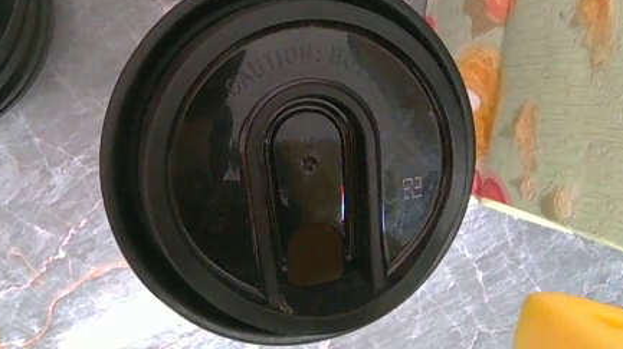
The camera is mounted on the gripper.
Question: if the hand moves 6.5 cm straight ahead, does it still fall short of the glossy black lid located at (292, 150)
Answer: No

